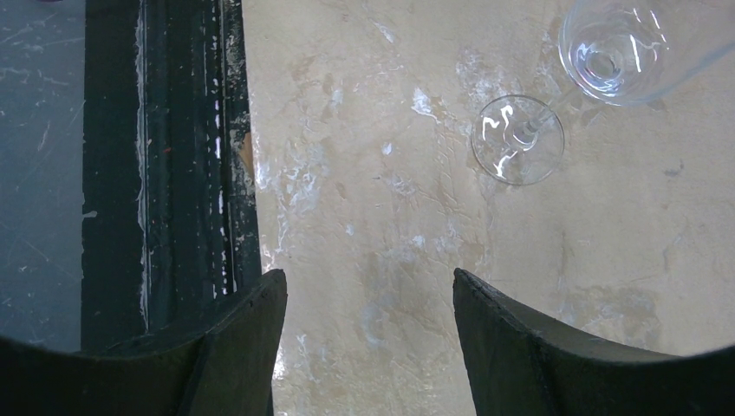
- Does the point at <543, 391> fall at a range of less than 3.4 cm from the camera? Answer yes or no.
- no
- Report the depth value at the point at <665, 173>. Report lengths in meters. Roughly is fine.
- 0.30 m
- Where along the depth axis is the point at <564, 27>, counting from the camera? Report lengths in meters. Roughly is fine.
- 0.31 m
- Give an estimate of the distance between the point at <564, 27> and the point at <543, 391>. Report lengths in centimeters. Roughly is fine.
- 34 cm
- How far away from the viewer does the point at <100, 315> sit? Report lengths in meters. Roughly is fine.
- 0.28 m
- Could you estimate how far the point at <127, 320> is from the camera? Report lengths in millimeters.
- 284 mm
